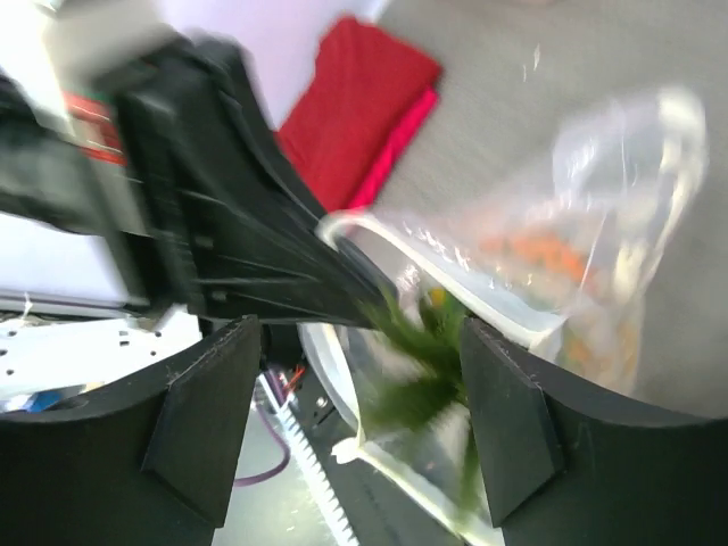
[request] Quick one: depth of pixel [623, 181]? Use a full sentence.
[reply] The camera sees pixel [623, 181] at a depth of 363 mm.
[request] Compute the depth of pixel [300, 364] in camera coordinates. Use a full sentence.
[reply] The camera is separated from pixel [300, 364] by 546 mm.
[request] Which one is more in the foreground, pixel [89, 263] or pixel [427, 98]? Use a full sentence.
[reply] In the comparison between pixel [89, 263] and pixel [427, 98], the closer to the camera is pixel [427, 98].
[request] Could you figure out which of pixel [428, 185] and pixel [603, 253] is farther away? Use a full sentence.
[reply] Comparing how far pixel [428, 185] and pixel [603, 253] are from the camera, the farther is pixel [428, 185].
[request] Tell me how far into the scene pixel [531, 39] sits, measured from the camera. Use a full sentence.
[reply] Along the camera's viewing axis, pixel [531, 39] is 435 mm out.
[request] Estimate, in the real 3D scene, the distance from pixel [623, 181] to pixel [89, 263]. Use a full sentence.
[reply] Going straight from pixel [623, 181] to pixel [89, 263] covers 692 mm.
[request] Could you tell me how far apart pixel [603, 253] and pixel [427, 98] really are? Use a full sentence.
[reply] The real-world distance between pixel [603, 253] and pixel [427, 98] is approximately 253 mm.
